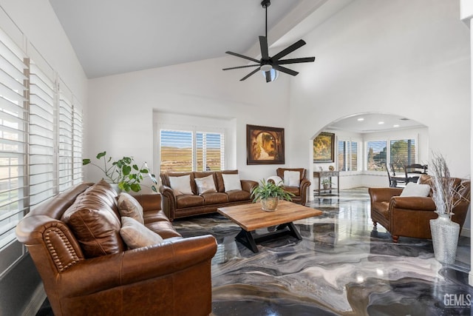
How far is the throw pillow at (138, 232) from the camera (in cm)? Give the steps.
Edge pixels: (121, 217), (160, 243)
Real size ~ 32.3 cm
Size in the image = sqrt((160 - 121)**2 + (243 - 217)**2) = 47 px
Focal length ~ 210 px
Distance = focal length * real size / size in the image = 210 * 32.3 / 47 = 144.3 cm
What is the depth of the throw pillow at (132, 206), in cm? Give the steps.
Edge pixels: (120, 192), (143, 224)
Real size ~ 39.1 cm
Size in the image = sqrt((143 - 120)**2 + (224 - 192)**2) = 39 px
Distance = focal length * real size / size in the image = 210 * 39.1 / 39 = 210.5 cm
